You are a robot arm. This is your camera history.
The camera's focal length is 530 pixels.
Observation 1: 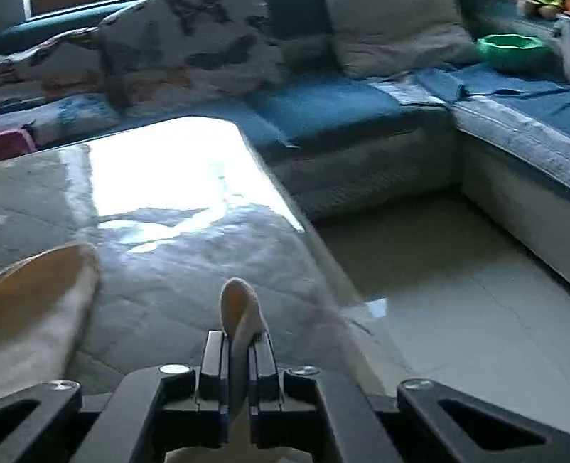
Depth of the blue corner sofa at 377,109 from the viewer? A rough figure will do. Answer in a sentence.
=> The picture puts the blue corner sofa at 377,109 at a depth of 1.6 meters.
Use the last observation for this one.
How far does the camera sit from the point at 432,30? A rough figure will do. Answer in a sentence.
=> The range from the camera to the point at 432,30 is 2.0 meters.
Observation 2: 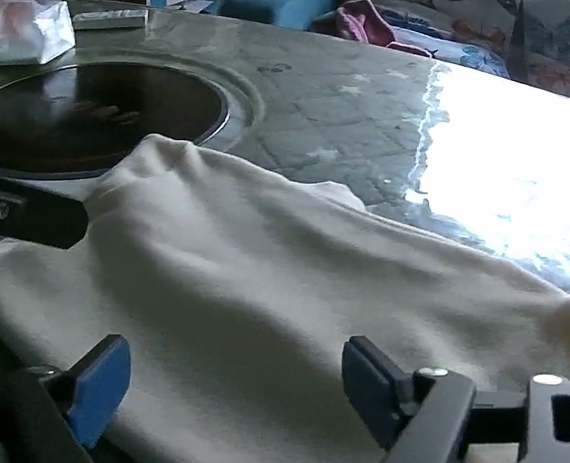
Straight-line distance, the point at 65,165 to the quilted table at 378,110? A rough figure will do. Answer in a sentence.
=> The segment joining the point at 65,165 and the quilted table at 378,110 has a length of 0.3 meters.
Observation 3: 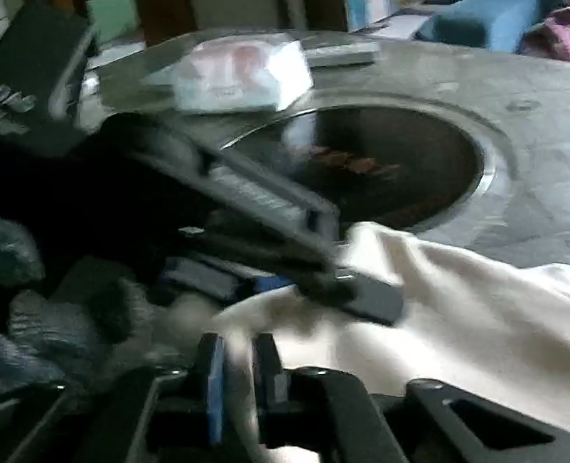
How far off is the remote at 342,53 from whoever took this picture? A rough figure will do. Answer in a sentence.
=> The camera is separated from the remote at 342,53 by 0.6 meters.
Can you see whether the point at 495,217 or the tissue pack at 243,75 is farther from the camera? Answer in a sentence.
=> Of the pair the point at 495,217 and the tissue pack at 243,75, the one farther out is the tissue pack at 243,75.
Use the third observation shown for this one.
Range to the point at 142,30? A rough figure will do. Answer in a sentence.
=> In camera coordinates, the point at 142,30 has a depth of 3.2 meters.
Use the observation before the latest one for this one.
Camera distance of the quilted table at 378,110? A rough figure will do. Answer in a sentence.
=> The distance from the camera to the quilted table at 378,110 is 0.5 meters.
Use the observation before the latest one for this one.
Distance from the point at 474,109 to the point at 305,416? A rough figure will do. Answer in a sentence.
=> Going straight from the point at 305,416 to the point at 474,109 covers 0.4 meters.
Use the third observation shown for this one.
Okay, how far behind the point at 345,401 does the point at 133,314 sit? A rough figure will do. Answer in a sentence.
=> Subtracting the depth of the point at 345,401 from that of the point at 133,314 gives 0.1 meters.
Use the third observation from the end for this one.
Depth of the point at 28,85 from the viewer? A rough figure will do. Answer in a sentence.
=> Along the camera's viewing axis, the point at 28,85 is 1.6 meters out.
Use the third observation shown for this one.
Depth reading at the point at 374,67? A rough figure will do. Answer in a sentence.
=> The estimated depth of the point at 374,67 from the camera is 0.6 meters.
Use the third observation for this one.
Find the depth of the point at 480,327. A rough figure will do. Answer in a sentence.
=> The point at 480,327 sits 0.2 meters from the camera.
